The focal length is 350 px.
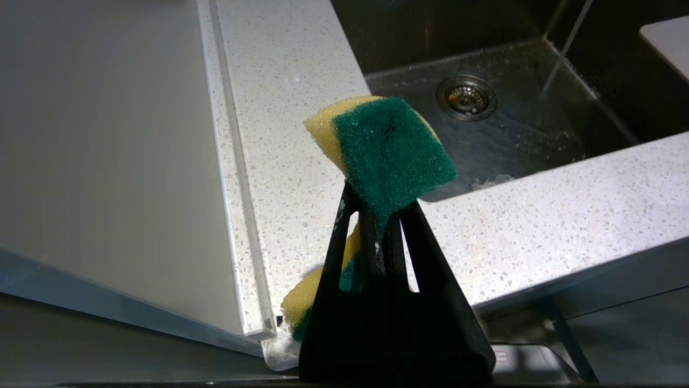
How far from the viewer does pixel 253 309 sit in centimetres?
26.0

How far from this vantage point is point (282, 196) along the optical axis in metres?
0.330

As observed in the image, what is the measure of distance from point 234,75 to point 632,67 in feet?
2.104

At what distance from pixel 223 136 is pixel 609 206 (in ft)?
1.185

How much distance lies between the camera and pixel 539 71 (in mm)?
698

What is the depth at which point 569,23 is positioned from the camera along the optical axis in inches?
26.63

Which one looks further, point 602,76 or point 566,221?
point 602,76

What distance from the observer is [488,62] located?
0.711 meters

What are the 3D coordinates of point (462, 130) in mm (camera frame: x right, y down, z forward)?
(215, -125, 640)

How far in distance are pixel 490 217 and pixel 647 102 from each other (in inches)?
18.77

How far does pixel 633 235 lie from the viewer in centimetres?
31.2

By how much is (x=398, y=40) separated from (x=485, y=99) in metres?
0.201

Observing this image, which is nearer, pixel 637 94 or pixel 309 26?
pixel 309 26

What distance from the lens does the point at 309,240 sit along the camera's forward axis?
313 millimetres

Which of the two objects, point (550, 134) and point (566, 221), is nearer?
point (566, 221)

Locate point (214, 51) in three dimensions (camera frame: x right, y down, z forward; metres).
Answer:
(-0.133, -0.150, 0.356)

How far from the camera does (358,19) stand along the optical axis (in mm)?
590

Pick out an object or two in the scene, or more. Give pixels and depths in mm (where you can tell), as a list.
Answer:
- speckled white counter (538,215): 321 mm
- sponge (385,150)
